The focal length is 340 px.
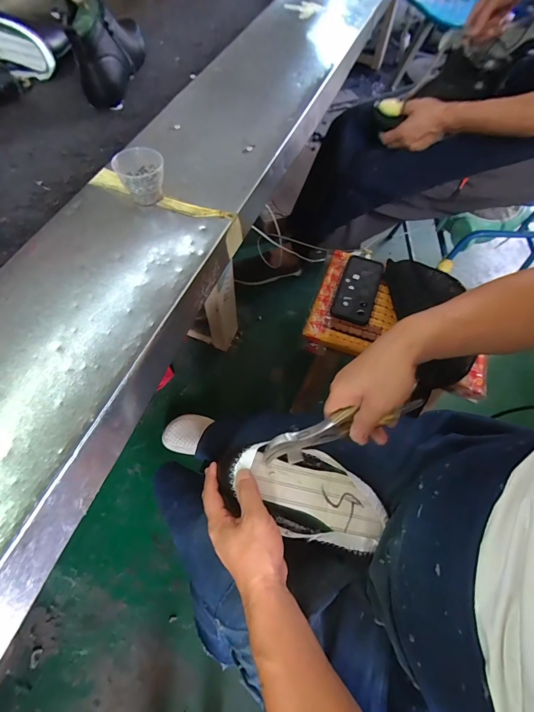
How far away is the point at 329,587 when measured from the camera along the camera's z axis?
0.387 m

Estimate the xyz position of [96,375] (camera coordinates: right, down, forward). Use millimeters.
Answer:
(-184, 21, 369)

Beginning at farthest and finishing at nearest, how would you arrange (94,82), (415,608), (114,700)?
(114,700) > (94,82) > (415,608)

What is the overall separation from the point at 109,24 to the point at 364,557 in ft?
2.984

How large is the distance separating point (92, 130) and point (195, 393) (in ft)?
2.406

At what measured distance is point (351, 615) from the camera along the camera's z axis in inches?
14.72

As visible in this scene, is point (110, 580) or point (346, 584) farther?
point (110, 580)

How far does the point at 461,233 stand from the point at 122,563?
1.349 meters

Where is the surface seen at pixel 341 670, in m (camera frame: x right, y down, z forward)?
(0.076, 0.323, 0.350)

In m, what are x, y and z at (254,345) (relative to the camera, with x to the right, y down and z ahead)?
(-0.045, -0.036, 1.190)

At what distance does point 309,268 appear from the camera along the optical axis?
1.312 metres

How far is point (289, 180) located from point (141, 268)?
1139 mm

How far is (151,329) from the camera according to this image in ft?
1.286

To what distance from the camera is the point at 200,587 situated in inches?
17.75

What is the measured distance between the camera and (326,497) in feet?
1.360

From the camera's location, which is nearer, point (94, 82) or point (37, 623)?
point (94, 82)

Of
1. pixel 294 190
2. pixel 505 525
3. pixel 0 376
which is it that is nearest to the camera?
pixel 505 525

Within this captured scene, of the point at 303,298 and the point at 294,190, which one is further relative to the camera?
the point at 294,190

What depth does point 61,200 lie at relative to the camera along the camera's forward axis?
0.532m

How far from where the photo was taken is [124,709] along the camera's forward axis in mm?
761

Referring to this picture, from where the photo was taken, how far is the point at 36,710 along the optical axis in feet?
2.471

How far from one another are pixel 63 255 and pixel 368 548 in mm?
522

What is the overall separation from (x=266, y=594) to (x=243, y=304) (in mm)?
1009
